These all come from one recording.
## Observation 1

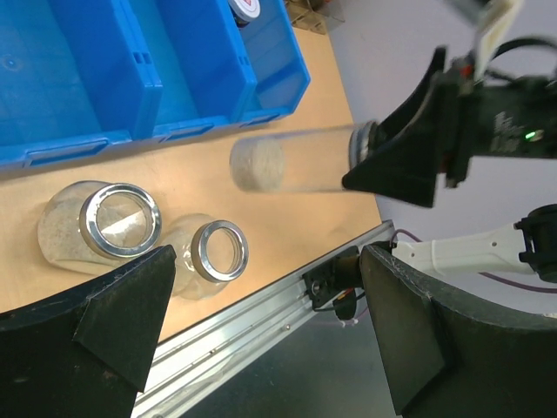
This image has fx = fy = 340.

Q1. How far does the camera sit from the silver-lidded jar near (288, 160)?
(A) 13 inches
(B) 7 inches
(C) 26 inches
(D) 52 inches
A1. (A)

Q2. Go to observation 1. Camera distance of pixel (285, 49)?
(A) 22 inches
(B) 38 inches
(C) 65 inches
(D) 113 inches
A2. (A)

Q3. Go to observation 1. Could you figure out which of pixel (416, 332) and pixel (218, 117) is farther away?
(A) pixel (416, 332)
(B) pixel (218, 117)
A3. (B)

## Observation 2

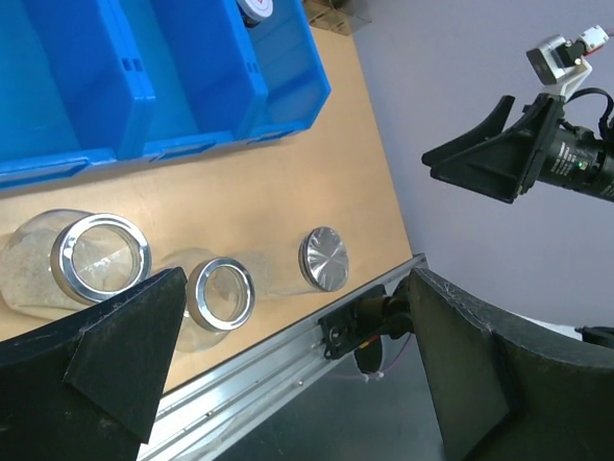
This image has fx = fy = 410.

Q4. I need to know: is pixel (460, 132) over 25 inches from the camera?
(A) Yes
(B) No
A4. (A)

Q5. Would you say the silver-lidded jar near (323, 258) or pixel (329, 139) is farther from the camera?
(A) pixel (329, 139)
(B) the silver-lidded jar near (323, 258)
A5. (A)

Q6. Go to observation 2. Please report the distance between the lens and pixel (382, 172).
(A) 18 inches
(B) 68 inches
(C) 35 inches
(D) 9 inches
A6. (C)

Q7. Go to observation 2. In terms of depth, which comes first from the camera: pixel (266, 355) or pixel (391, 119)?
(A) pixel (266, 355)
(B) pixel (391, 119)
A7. (A)

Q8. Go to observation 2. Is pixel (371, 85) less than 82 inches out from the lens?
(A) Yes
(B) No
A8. (A)

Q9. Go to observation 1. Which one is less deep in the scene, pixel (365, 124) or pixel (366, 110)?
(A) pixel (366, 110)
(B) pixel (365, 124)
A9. (B)

